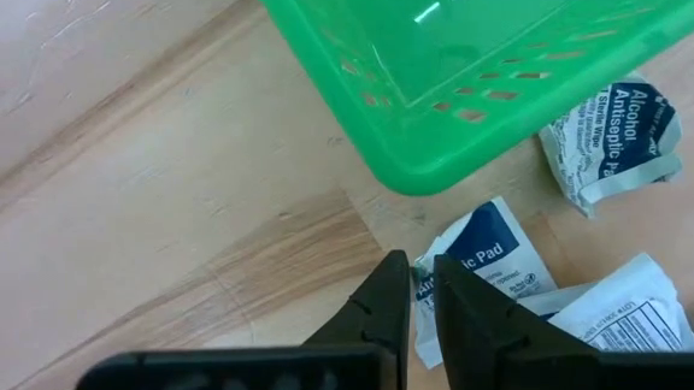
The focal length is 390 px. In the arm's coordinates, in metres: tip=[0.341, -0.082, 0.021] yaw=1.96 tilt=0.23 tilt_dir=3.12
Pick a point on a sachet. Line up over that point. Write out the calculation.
Sachet: at (482, 263)
Where the gripper would land: (416, 256)
Error right in the image ≈ 0.020 m
Error up in the image ≈ -0.002 m
Image right, in the arm's axes = (cos(yaw), sin(yaw)) = (cos(1.96), sin(1.96)) = (-0.379, 0.925)
Image up, in the arm's axes = (-sin(yaw), cos(yaw)) = (-0.925, -0.379)
Move = error right · image right + error up · image up = 0.020 · (-0.379, 0.925) + (-0.002) · (-0.925, -0.379) = (-0.006, 0.019) m
Target = tip + move = (0.341, -0.082) + (-0.006, 0.019) = (0.335, -0.063) m
Distance to move = √((-0.006)² + 0.019²) = 0.01992 m
Lined up before moving (within 0.02 m)? 0.01992 < 0.02, so yes
